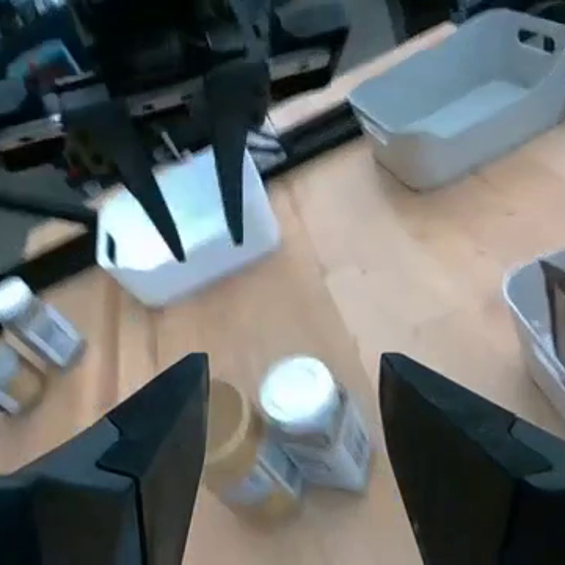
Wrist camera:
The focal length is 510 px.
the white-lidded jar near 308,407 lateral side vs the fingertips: Right.
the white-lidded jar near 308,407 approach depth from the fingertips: 15.0 cm.
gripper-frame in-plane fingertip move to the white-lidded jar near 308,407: Right 2.5 cm / down 11.1 cm.
